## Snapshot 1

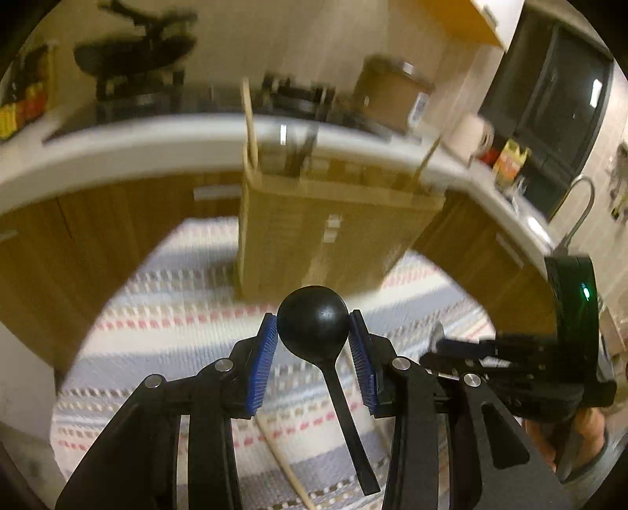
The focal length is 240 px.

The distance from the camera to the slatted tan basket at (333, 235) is 19.7 cm.
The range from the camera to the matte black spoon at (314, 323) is 11.3 cm.
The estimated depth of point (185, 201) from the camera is 31.8 cm.
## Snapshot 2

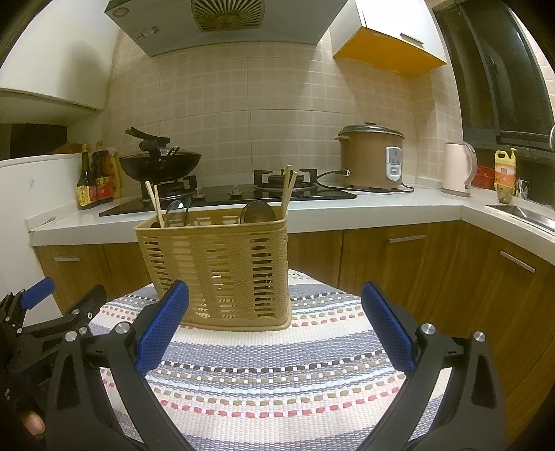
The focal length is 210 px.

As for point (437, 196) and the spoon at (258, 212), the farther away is point (437, 196).
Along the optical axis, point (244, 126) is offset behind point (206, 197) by 35.3 cm.
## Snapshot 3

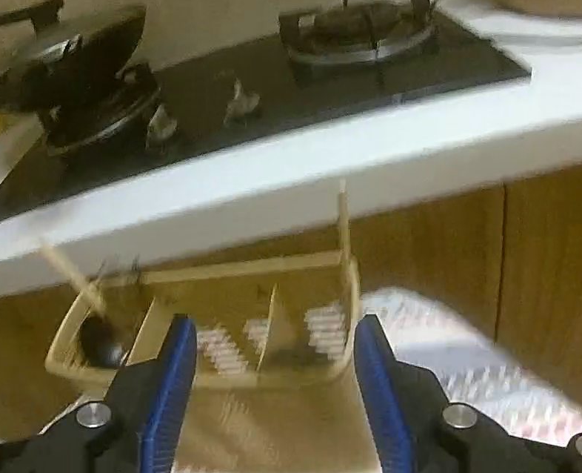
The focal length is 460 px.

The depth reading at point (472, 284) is 49.4 cm.
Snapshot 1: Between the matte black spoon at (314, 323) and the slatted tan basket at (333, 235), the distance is 10.0 cm.
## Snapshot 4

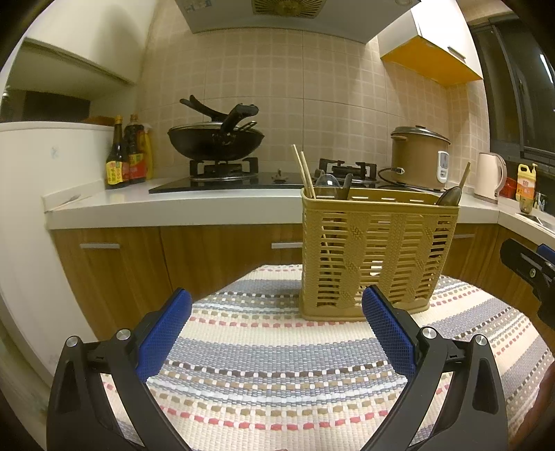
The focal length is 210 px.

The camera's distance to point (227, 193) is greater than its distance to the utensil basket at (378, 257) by 19.6 cm.
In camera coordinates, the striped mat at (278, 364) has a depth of 18.0 cm.
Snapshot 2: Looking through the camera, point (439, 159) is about 86.7 cm away.
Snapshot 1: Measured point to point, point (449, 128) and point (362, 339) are 136.5 cm apart.
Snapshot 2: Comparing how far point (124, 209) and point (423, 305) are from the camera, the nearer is point (124, 209).
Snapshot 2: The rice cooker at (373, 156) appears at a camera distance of 67.3 cm.
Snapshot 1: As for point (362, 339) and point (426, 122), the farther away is point (426, 122).
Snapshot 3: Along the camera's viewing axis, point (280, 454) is 27.2 cm out.
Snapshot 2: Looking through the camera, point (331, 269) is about 50.1 cm away.
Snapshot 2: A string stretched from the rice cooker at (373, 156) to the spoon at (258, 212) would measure 62.9 cm.
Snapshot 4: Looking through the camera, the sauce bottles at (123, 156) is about 59.7 cm away.
